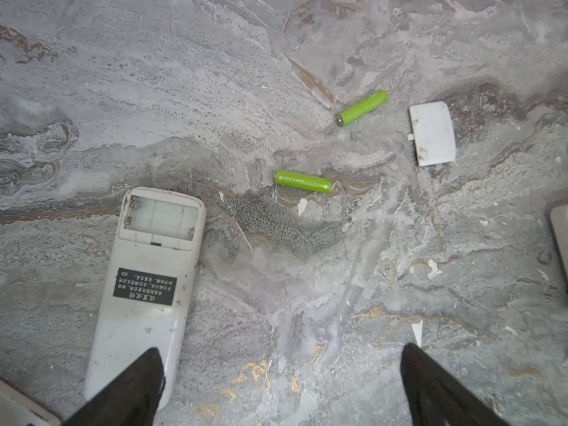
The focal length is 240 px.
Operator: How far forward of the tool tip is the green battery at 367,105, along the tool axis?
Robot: ~14.6 cm.
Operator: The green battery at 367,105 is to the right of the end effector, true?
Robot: Yes.
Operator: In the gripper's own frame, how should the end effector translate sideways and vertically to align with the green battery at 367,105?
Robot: 7.2 cm right, 8.0 cm up.
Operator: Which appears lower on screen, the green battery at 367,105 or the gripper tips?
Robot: The gripper tips.
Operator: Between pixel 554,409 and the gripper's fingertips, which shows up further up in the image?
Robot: The gripper's fingertips.
